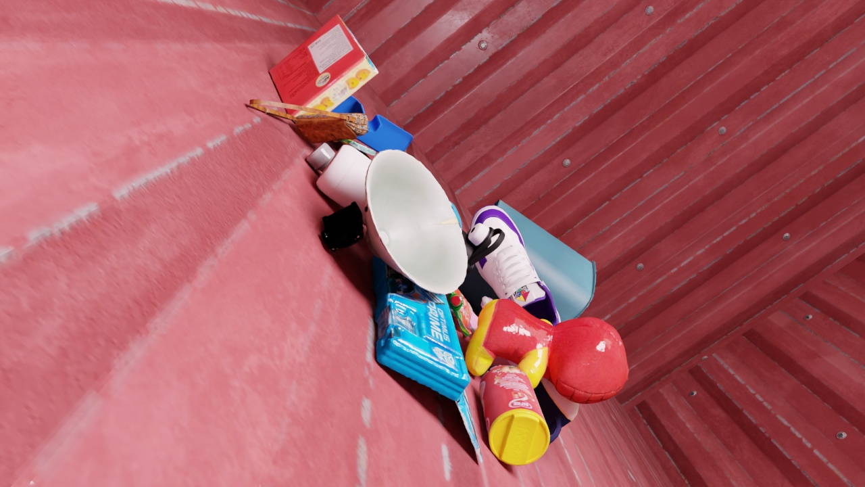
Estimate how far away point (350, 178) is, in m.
0.755
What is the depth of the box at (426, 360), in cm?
68.5
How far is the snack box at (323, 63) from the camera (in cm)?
94.2
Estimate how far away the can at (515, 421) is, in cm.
73.0
